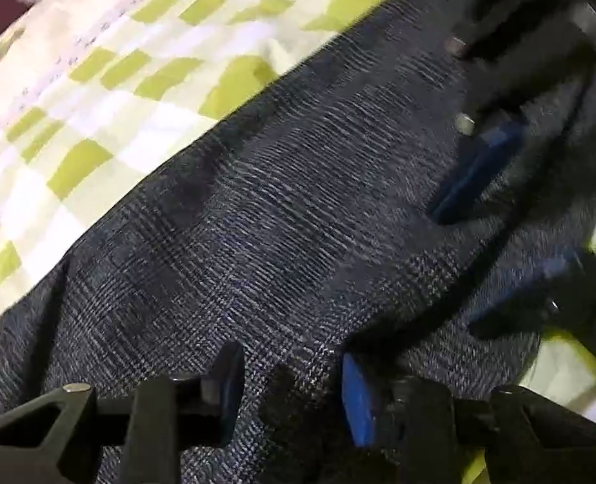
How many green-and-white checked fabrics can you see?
One

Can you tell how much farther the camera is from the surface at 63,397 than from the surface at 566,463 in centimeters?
2.7cm

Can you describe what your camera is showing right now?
A dark grey woven cloth with a faint check pattern lies over a green-and-white checked fabric. Black gripper parts with blue pads reach in from the bottom and right edges, and the dark cloth has some folds near them.

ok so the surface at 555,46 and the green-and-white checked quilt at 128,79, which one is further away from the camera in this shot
The green-and-white checked quilt at 128,79

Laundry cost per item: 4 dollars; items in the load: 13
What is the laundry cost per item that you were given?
The laundry cost is 4 dollars per item.

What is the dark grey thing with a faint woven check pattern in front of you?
A piece of fabric or clothing

